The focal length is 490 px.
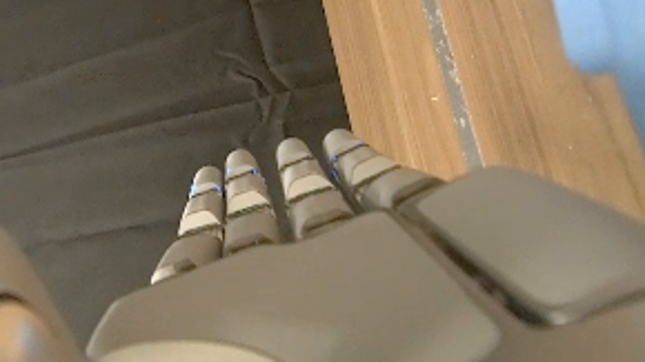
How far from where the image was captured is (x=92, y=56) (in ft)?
1.797

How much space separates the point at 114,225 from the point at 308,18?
313 millimetres

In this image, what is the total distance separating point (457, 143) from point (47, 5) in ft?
1.672

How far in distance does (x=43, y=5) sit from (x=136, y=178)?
249 millimetres

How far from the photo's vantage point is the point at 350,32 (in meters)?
0.491

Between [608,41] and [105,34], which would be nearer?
[608,41]

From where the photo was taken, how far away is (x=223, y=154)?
1.804ft

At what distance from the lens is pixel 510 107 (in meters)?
0.257

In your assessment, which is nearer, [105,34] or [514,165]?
[514,165]

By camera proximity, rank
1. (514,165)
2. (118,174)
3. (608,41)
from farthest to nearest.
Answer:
(118,174), (514,165), (608,41)

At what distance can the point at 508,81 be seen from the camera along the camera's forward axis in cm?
25.3

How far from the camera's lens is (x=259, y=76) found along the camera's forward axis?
0.564 m

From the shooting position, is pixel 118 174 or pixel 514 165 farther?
pixel 118 174

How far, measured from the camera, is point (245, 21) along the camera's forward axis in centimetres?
57.1

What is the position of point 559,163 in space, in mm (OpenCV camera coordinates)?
(89, -8, 234)

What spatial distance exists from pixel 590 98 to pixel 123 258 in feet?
1.508

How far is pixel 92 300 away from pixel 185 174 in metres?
0.167

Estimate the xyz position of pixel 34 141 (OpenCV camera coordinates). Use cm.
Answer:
(-34.2, -4.0, 52.9)

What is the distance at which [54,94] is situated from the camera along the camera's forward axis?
538mm

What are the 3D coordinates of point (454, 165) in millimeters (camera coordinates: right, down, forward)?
(73, -10, 330)

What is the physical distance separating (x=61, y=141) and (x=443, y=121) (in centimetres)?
42.6

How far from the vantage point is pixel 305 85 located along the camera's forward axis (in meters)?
0.569

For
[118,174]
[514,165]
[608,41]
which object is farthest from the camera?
[118,174]
